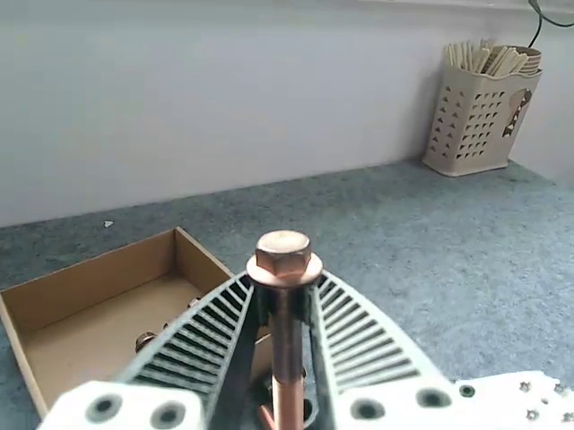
**Give me the depth of the bolt at (283, 254). Report lengths in inches.**
Around 4.5 inches.

**Say whether pixel (533, 366) is located less than 30 inches from the camera that shot this.**
yes

**How far is pixel (178, 375) to the bolt at (283, 254)? Report lengths in inches.**
Looks like 1.7 inches.

**Is pixel (178, 414) or is pixel (204, 14) the farther one from the camera?**
It would be pixel (204, 14).

**Would you say pixel (451, 372) or pixel (178, 375) is farther from the camera?**
The more distant is pixel (451, 372).

**Determine whether pixel (91, 95) is located at a distance greater than 10 inches from the camera.**
yes

